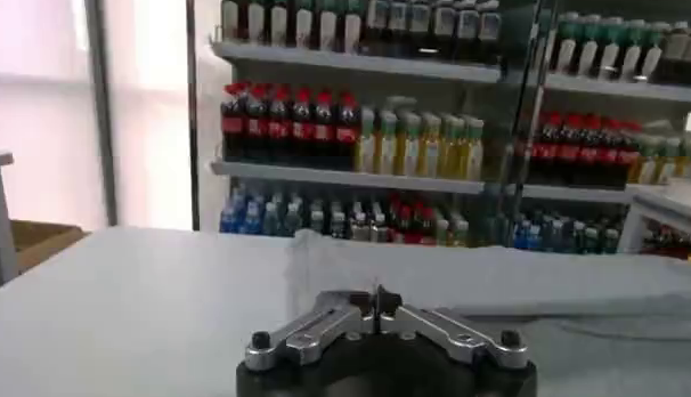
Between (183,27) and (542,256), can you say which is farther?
(183,27)

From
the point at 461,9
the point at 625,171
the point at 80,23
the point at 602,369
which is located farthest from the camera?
the point at 80,23

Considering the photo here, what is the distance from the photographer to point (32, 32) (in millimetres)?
1633

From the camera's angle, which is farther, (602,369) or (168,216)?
(168,216)

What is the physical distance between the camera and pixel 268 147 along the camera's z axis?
1215mm

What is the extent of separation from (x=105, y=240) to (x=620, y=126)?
1.540m

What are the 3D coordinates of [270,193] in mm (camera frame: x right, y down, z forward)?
(-277, -18, 1405)

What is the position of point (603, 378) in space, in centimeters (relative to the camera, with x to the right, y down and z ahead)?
(19.7, 13.7, 27.9)

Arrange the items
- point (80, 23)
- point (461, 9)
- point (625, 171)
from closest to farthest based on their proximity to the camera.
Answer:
point (461, 9) → point (625, 171) → point (80, 23)

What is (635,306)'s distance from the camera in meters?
0.376

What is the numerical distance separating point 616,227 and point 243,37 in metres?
1.448

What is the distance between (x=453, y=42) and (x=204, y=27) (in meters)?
0.752

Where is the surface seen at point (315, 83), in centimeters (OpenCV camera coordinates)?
(-11.6, -43.9, 145.7)

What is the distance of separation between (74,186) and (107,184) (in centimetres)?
18.6

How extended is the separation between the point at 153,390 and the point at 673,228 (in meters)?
1.718

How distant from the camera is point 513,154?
1.128 m

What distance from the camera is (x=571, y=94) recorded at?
1480mm

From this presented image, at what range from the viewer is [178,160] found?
1784 mm

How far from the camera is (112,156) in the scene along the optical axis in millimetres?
1763

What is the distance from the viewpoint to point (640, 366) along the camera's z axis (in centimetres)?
29.4

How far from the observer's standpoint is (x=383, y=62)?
1141 millimetres

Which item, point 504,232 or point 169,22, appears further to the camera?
point 169,22

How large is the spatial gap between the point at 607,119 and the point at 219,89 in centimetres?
136.9
